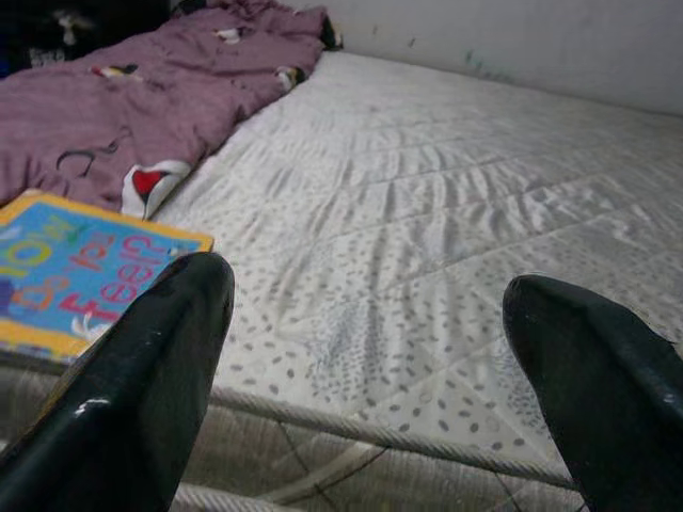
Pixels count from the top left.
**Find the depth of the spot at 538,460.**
0.289 m

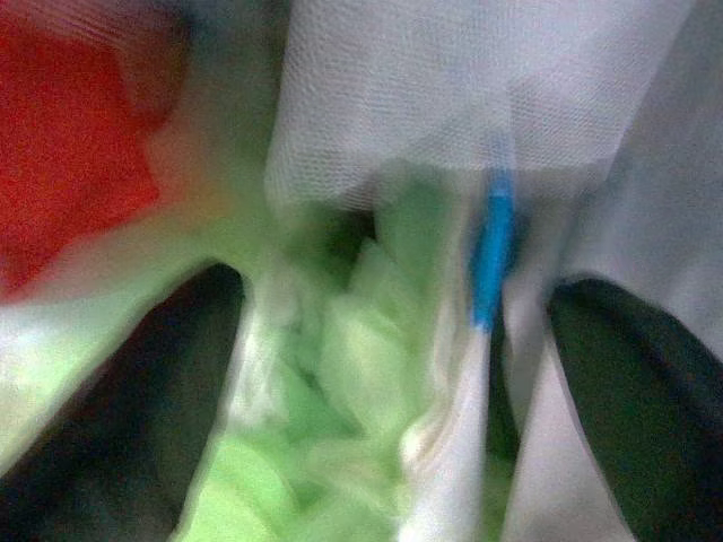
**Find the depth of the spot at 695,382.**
0.062 m

